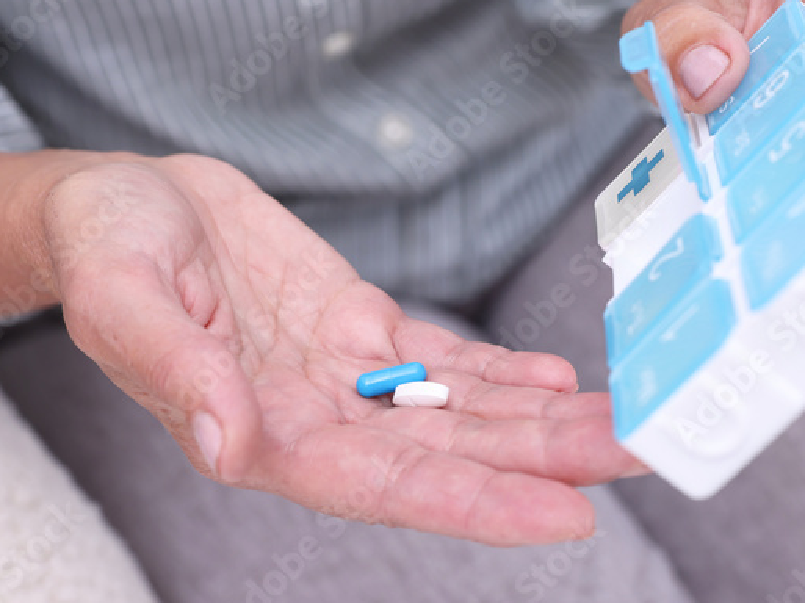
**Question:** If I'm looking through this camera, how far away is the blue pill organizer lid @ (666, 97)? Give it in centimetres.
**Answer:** 41.8 centimetres

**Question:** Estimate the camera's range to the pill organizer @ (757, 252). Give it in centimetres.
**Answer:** 37.7 centimetres

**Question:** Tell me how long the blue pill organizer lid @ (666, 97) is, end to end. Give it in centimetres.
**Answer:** 4.8 centimetres

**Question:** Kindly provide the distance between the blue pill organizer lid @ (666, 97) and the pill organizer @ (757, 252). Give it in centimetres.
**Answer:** 6.1 centimetres

